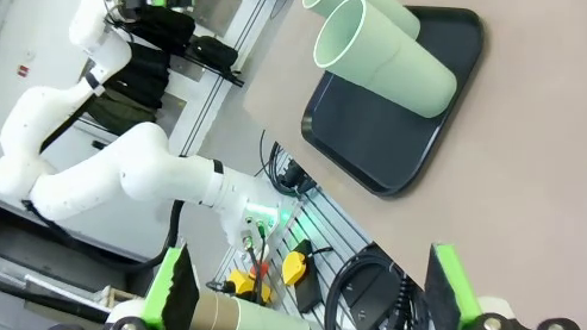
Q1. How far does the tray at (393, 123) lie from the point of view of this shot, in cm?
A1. 57.5 centimetres.

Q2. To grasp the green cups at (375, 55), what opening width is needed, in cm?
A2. Best guess: 7.2 centimetres.

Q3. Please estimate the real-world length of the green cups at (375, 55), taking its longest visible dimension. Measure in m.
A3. Approximately 0.173 metres.

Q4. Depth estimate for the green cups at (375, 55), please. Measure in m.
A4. I'd say 0.428 metres.

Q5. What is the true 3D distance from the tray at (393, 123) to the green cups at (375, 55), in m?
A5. They're about 0.168 metres apart.

